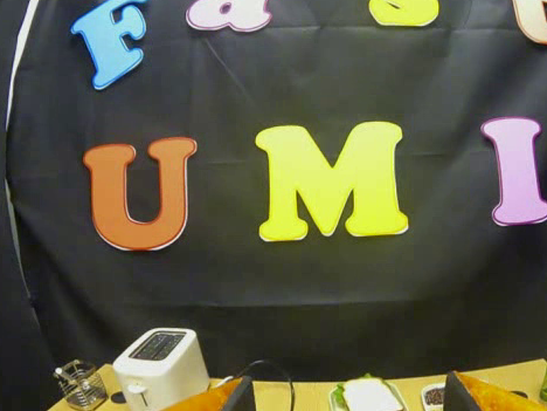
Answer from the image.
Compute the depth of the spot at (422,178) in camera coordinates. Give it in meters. 0.853 meters
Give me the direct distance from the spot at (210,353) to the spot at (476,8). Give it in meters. 1.298 meters
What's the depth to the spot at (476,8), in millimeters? 807 millimeters
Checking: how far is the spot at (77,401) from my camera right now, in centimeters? 63.7 centimeters
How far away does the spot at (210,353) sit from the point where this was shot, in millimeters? 902 millimeters
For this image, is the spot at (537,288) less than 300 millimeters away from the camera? No
